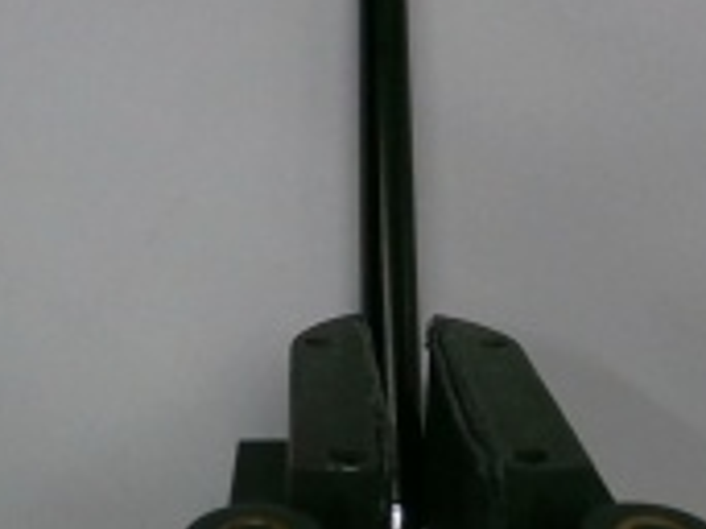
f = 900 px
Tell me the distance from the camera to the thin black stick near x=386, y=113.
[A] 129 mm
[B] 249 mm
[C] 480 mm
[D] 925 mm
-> [A] 129 mm
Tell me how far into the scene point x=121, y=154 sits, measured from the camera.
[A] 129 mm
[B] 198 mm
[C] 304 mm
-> [A] 129 mm
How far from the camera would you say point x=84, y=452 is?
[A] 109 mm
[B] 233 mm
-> [A] 109 mm
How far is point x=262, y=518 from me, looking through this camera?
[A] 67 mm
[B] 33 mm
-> [A] 67 mm
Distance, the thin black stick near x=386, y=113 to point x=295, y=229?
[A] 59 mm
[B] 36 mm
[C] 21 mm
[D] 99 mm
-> [C] 21 mm
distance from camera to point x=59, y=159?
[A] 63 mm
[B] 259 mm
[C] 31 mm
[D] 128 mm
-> [D] 128 mm
